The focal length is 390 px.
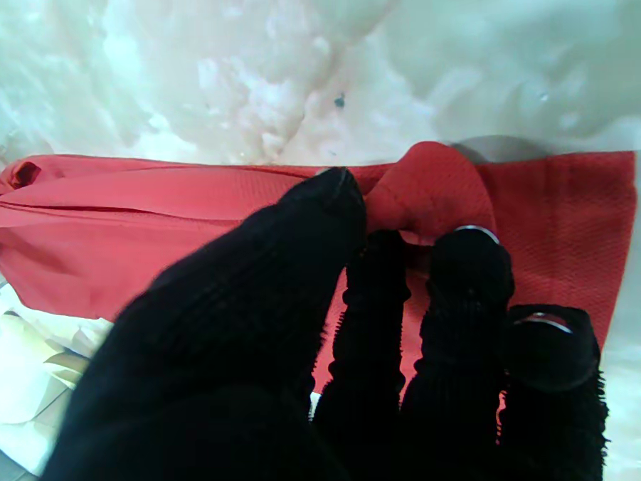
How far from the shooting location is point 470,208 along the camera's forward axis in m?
0.114

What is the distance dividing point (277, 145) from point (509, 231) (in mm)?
88

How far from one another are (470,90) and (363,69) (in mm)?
31

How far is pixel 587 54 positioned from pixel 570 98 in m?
0.010

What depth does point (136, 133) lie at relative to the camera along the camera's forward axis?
18.5 centimetres

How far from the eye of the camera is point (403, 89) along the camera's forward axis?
0.114m

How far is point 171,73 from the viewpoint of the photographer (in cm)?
15.1

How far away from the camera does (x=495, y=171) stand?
115 millimetres

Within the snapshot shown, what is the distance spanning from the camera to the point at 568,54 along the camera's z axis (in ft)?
0.296

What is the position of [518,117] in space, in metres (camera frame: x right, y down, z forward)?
(0.053, -0.033, 0.104)

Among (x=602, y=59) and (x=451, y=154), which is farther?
(x=451, y=154)

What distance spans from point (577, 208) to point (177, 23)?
14.0 cm

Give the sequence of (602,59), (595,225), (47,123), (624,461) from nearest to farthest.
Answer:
(602,59) < (595,225) < (624,461) < (47,123)

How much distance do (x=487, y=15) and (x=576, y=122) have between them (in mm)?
35

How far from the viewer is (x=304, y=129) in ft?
0.456

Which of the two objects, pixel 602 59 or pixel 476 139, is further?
pixel 476 139

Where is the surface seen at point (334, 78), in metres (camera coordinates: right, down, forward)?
(0.004, -0.050, 0.121)

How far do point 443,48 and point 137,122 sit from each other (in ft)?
0.457

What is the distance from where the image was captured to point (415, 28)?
0.102m

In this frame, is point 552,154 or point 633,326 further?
point 633,326

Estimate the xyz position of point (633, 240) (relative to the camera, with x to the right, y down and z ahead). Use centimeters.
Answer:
(9.1, 0.0, 11.0)

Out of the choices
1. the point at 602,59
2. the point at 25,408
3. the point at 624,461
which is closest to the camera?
the point at 602,59

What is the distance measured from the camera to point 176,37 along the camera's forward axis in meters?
0.139
